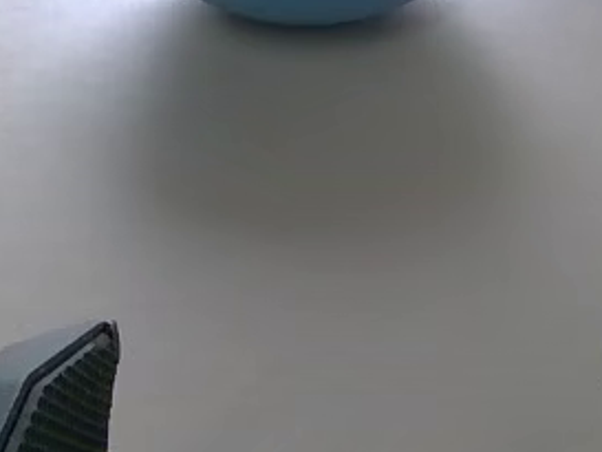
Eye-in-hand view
1. How far off is the surface at column 210, row 80 from whoever took this picture?
Options: 46.5 cm | 27.2 cm
27.2 cm
2. Estimate how far from the lens the surface at column 256, row 442 is.
Options: 16.8 cm | 54.4 cm | 9.4 cm | 30.3 cm
16.8 cm
3. Estimate depth: the surface at column 221, row 395.
Options: 37.2 cm | 17.7 cm | 8.4 cm | 78.3 cm
17.7 cm
4. Guess how far the surface at column 54, row 29 is from the lens.
Options: 14.8 cm | 29.6 cm
29.6 cm
5. In this picture, how far from the camera is the surface at column 336, row 351?
Options: 78.1 cm | 38.1 cm | 18.6 cm
18.6 cm
6. Report the depth value at the surface at column 87, row 254.
Options: 21.0 cm | 10.8 cm
21.0 cm
